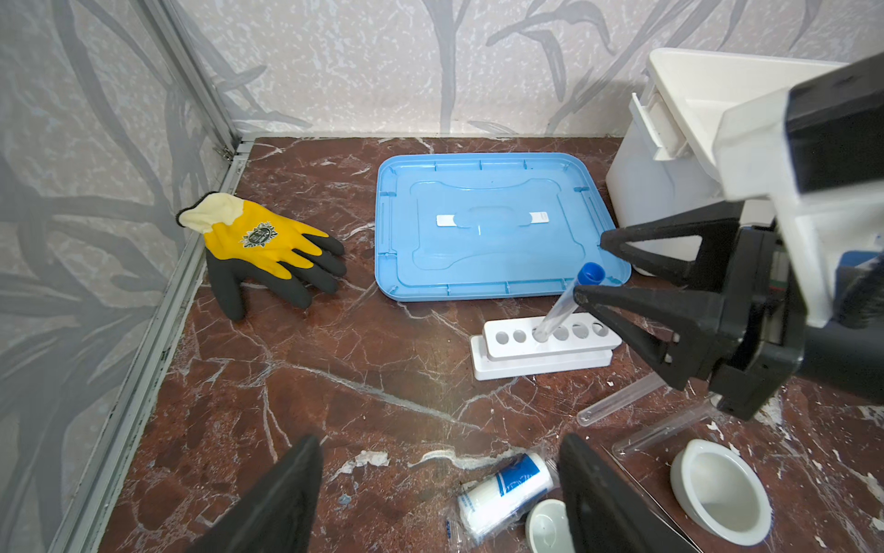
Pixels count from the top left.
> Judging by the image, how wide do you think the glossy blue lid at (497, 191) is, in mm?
I'd estimate 344 millimetres.
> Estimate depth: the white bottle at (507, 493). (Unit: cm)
Looks like 26.2 centimetres.
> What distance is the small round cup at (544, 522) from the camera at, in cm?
Estimated at 25.2 centimetres.
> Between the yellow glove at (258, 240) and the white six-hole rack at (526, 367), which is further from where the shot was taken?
Looks like the yellow glove.
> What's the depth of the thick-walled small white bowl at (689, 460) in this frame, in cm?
Roughly 27.7 centimetres from the viewpoint.
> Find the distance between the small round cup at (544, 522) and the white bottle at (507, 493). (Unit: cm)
Somewhere around 3.4 centimetres.
